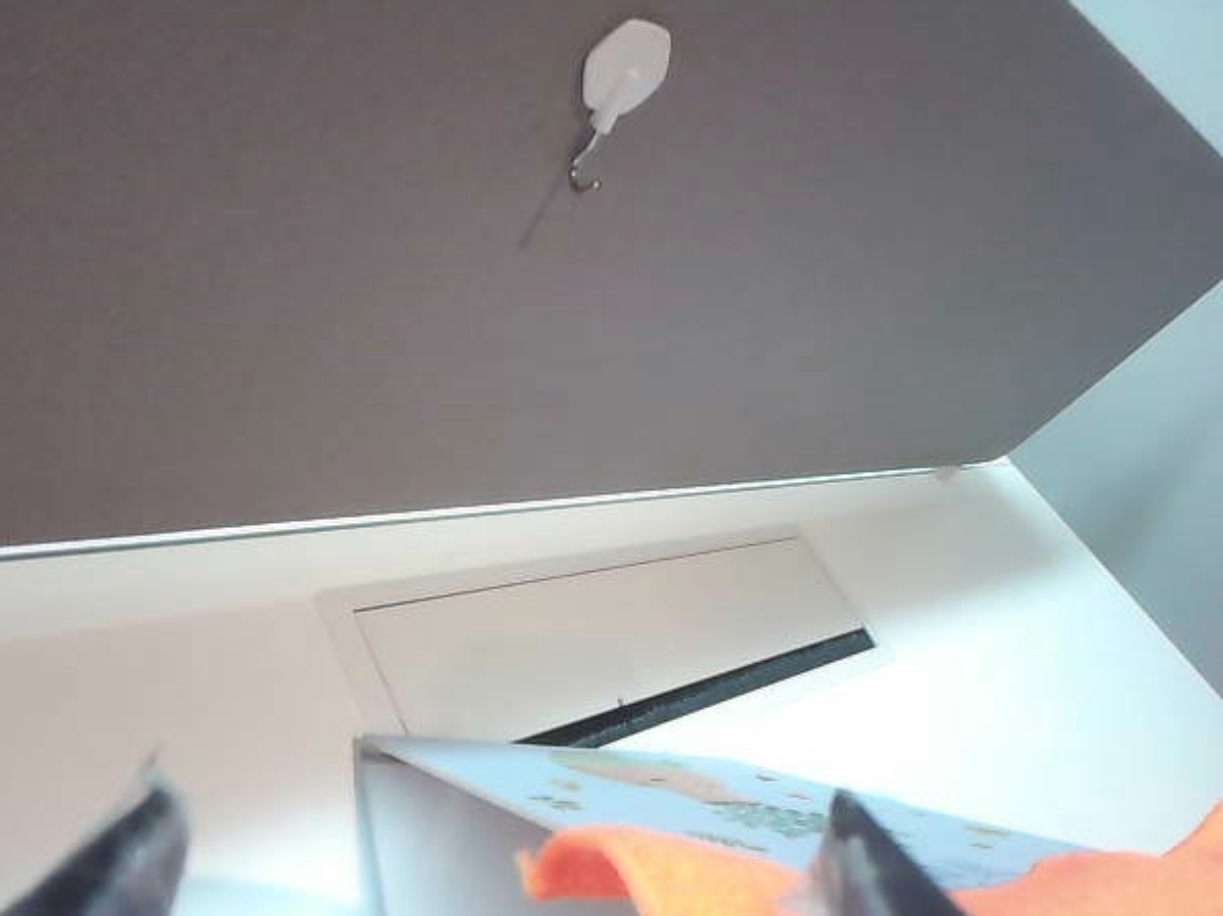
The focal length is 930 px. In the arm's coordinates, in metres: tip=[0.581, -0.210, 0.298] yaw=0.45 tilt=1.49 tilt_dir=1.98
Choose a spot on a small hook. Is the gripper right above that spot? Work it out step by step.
Small hook: at (579, 182)
Where the gripper would land: below the picture
Error right in the picture ≈ 0.010 m
Error up in the picture ≈ 0.253 m
Picture right, in the arm's axes = (cos(yaw), sin(yaw)) = (cos(0.45), sin(0.45)) = (0.900, 0.435)
Picture up, in the arm's axes = (-sin(yaw), cos(yaw)) = (-0.435, 0.900)
Move = error right × picture right + error up × picture up = 0.010 × (0.900, 0.435) + 0.253 × (-0.435, 0.900) = (-0.101, 0.232) m
Goal = tip + move = (0.581, -0.210) + (-0.101, 0.232) = (0.480, 0.022) m
Distance to move = √((-0.101)² + 0.232²) = 0.253 m
Lined up (within 0.02 m)? 0.253 ≥ 0.02, so no
